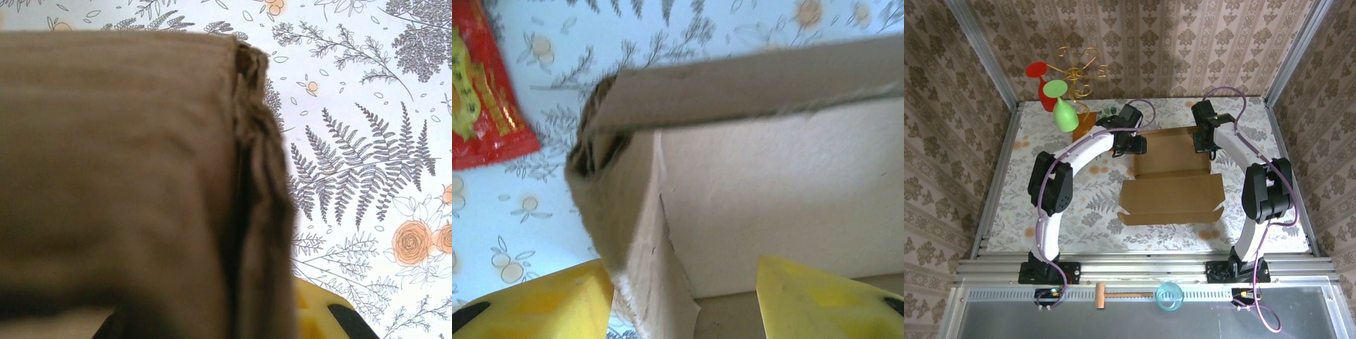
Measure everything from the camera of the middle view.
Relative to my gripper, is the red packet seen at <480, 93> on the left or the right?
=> Left
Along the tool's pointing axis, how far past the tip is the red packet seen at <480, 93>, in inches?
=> 3.1 in
